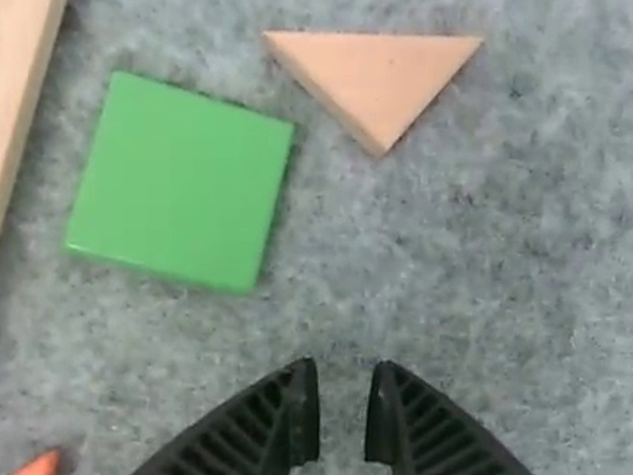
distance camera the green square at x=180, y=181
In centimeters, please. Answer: 12.4
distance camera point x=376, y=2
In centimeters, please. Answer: 14.4
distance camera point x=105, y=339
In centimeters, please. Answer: 12.7
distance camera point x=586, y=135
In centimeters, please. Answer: 15.0
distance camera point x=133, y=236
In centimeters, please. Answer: 12.1
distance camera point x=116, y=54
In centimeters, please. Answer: 13.3
